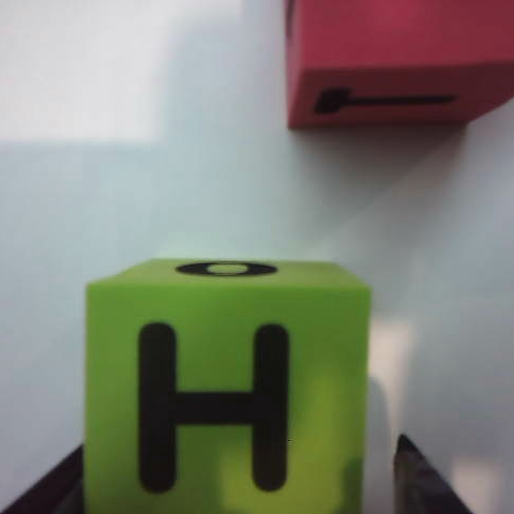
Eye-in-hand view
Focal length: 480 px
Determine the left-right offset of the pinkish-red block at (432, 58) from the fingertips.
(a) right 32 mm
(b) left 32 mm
a
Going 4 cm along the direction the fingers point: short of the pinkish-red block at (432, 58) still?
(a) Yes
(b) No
b
